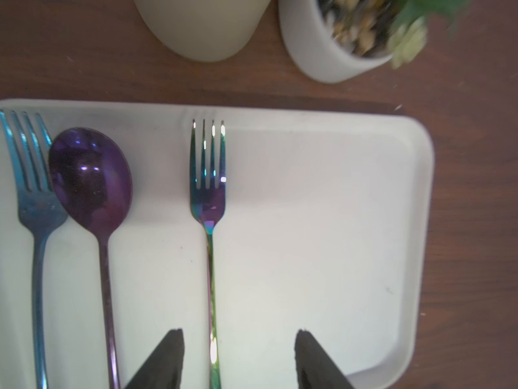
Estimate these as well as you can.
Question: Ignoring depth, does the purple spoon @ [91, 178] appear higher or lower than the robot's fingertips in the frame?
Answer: higher

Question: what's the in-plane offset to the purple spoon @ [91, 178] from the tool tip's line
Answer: left by 7.7 centimeters, up by 4.9 centimeters

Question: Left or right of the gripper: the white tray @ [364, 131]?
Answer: right

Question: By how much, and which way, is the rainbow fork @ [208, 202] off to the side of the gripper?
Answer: left by 2.0 centimeters

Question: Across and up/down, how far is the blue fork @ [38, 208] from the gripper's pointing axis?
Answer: left by 11.1 centimeters, up by 3.3 centimeters

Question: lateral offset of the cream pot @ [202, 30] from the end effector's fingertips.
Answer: left by 1.7 centimeters

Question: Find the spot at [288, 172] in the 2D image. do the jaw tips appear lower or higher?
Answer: lower

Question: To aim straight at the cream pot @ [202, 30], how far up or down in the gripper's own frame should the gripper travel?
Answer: up by 11.3 centimeters

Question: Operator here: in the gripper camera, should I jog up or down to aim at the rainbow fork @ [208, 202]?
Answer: up

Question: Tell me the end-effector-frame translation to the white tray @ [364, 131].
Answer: right by 10.5 centimeters, up by 5.9 centimeters, forward by 12.4 centimeters

